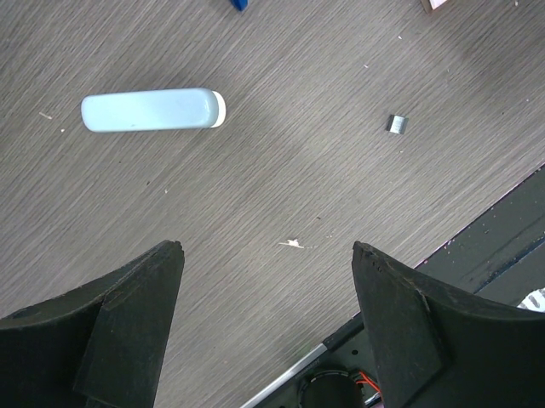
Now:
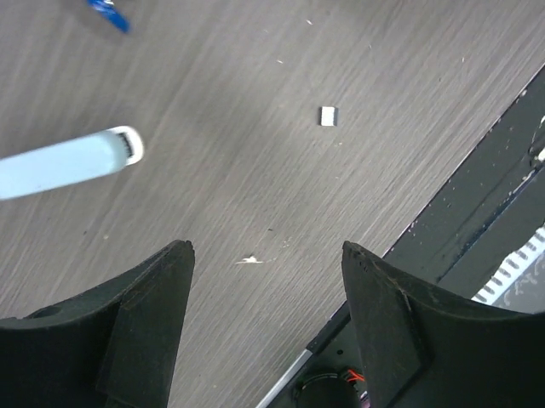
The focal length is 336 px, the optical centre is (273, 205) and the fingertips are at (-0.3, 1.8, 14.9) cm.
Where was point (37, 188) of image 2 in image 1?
[130, 126]
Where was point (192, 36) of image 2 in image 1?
[295, 27]
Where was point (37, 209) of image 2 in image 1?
[113, 150]
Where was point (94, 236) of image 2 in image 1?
[156, 188]
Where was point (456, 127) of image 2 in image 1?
[508, 160]
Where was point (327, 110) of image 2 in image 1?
[397, 119]
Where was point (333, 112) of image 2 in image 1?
[402, 122]
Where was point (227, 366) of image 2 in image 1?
[243, 344]
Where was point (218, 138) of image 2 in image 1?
[294, 122]
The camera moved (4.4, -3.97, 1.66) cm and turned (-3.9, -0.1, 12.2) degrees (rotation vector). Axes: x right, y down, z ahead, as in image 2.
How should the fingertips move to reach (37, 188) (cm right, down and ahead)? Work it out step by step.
In image 1: (130, 126)
Lens distortion: small
With the camera's turn undone = (130, 126) rotated by (3.9, 0.1, -12.2) degrees = (112, 134)
Parallax in x = 112 − 37 = 75 px
Pixels from centre = 112 − 273 = -161 px
Depth = (focal length × move right − pixels from centre × move ahead) / parallax = (336 × 4.4 − (-161) × 1.66) / 75 = (1478.4 − (-267.26)) / 75 = 1745.66 / 75 = 23.3 cm
Right of the camera ≈ -16.6 cm
Down from the camera ≈ -1.2 cm
Offset = (right, down, depth) − fingertips = (-16.6, -1.2, 23.3) − (-0.3, 1.8, 14.9) = (-16.3, -3.0, 8.4) cm
Between the fingers? no
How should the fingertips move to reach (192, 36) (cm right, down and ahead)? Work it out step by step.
In image 1: (295, 27)
Lens distortion: small
With the camera's turn undone = (295, 27) rotated by (3.9, 0.1, -12.2) degrees = (254, -4)
Parallax in x = 254 − 192 = 62 px
Pixels from centre = 254 − 273 = -19 px
Depth = (focal length × move right − pixels from centre × move ahead) / parallax = (336 × 4.4 − (-19) × 1.66) / 62 = (1478.4 − (-31.54)) / 62 = 1509.94 / 62 = 24.4 cm
Right of the camera = (x − centre x) × depth / focal length = (192 − 273) × 24.4 / 336 = -5.9 cm
Down from the camera = (y − centre y) × depth / focal length = (36 − 205) × 24.4 / 336 = -12.3 cm
Offset = (right, down, depth) − fingertips = (-5.9, -12.3, 24.4) − (-0.3, 1.8, 14.9) = (-5.6, -14.1, 9.5) cm
Between the fingers? no
